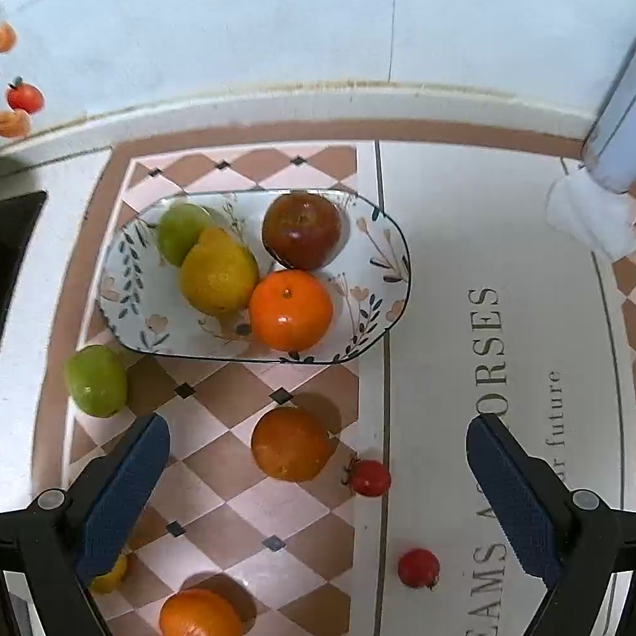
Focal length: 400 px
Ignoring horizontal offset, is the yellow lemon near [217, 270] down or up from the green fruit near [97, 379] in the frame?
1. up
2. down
1
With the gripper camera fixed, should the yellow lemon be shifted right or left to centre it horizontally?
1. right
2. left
1
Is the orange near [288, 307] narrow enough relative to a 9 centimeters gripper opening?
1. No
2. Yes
2
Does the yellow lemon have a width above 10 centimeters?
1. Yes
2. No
2
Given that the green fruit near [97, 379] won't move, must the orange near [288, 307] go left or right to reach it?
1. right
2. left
2
